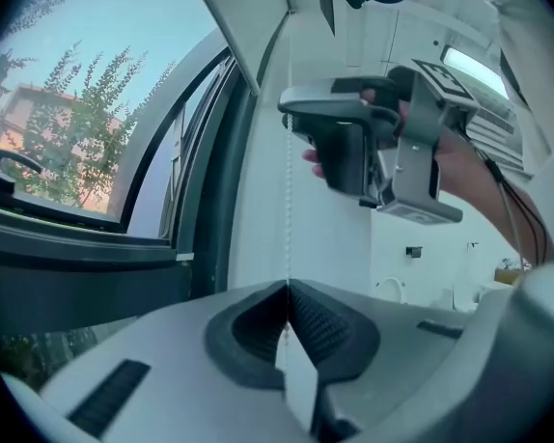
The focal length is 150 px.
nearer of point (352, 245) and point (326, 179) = Point (326, 179)
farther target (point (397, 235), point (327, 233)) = Point (397, 235)
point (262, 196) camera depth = 252 mm
